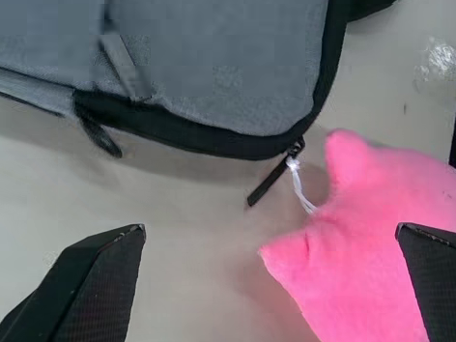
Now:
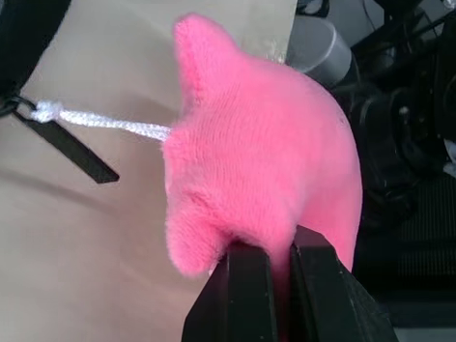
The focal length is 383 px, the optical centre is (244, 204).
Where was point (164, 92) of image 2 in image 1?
[382, 125]
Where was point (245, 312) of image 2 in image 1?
on the gripper
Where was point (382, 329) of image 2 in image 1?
on the gripper
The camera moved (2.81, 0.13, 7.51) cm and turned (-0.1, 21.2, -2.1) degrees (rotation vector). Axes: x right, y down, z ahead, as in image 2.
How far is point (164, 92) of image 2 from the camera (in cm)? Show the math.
Match in image 1: (382, 125)
Lens distortion: small
With the camera's turn undone = (382, 125) rotated by (0.1, -21.2, 2.1) degrees = (237, 131)
Shift in x = 237 - 164 = 73 px
Pixels from centre = 237 - 244 = -7 px
Depth = (focal length * move right - pixels from centre * move ahead) / shift = (383 * 2.81 - (-7) * 7.51) / 73 = (1076.23 - (-52.57)) / 73 = 1128.8 / 73 = 15.5 cm
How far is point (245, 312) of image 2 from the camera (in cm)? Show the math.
Match in image 1: it moves with the camera, so can't triangulate
Estimated depth ≈ 6.2 cm
